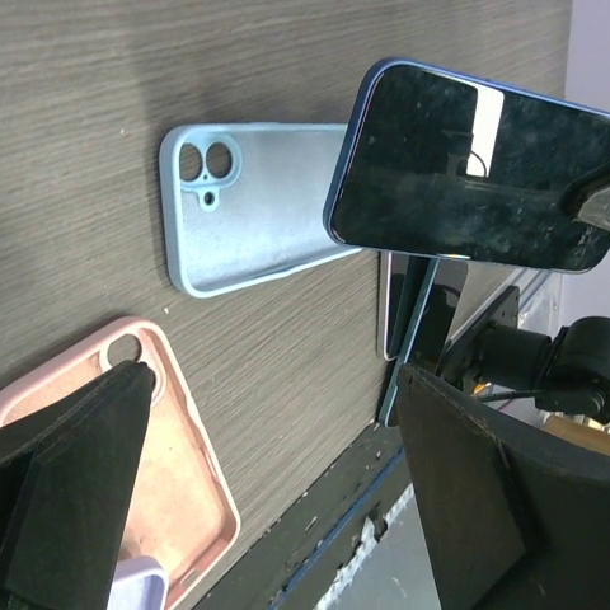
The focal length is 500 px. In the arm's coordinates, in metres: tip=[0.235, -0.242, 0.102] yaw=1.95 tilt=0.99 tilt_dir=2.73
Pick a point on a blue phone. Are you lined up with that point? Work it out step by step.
Blue phone: pixel (461, 165)
Going straight down, the gripper lands at: (128, 319)
Error right in the picture ≈ 0.093 m
Error up in the picture ≈ 0.061 m
Picture right, in the arm's axes = (cos(yaw), sin(yaw)) = (cos(1.95), sin(1.95)) = (-0.370, 0.929)
Picture up, in the arm's axes = (-sin(yaw), cos(yaw)) = (-0.929, -0.370)
Move = error right · picture right + error up · picture up = 0.093 · (-0.370, 0.929) + 0.061 · (-0.929, -0.370) = (-0.091, 0.064) m
New position = tip + move = (0.235, -0.242) + (-0.091, 0.064) = (0.144, -0.178) m
Length of the move = √((-0.091)² + 0.064²) = 0.111 m
Lined up (within 0.02 m)? 0.111 ≥ 0.02, so no
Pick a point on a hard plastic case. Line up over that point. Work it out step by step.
Hard plastic case: pixel (247, 228)
Going straight down, the gripper lands at: (128, 319)
Error right in the picture ≈ 0.073 m
Error up in the picture ≈ 0.032 m
Picture right, in the arm's axes = (cos(yaw), sin(yaw)) = (cos(1.95), sin(1.95)) = (-0.370, 0.929)
Picture up, in the arm's axes = (-sin(yaw), cos(yaw)) = (-0.929, -0.370)
Move = error right · picture right + error up · picture up = 0.073 · (-0.370, 0.929) + 0.032 · (-0.929, -0.370) = (-0.057, 0.056) m
New position = tip + move = (0.235, -0.242) + (-0.057, 0.056) = (0.178, -0.186) m
Length of the move = √((-0.057)² + 0.056²) = 0.080 m
Lined up before the move (within 0.02 m)? 0.080 ≥ 0.02, so no
